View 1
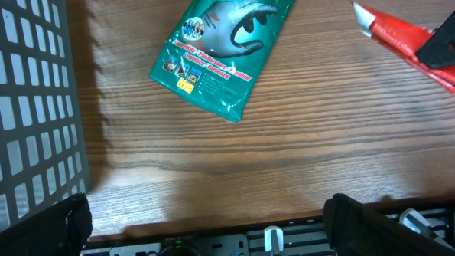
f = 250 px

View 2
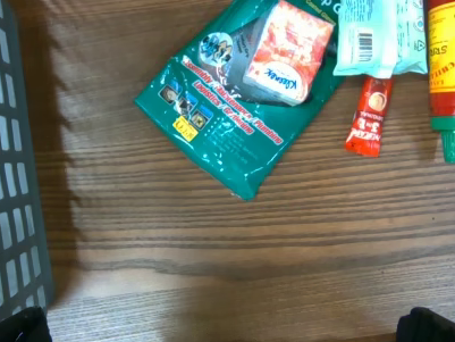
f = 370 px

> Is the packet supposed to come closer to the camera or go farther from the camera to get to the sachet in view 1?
closer
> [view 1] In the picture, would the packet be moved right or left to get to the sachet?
right
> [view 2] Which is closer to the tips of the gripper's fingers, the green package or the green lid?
green package
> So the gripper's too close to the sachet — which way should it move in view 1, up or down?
down
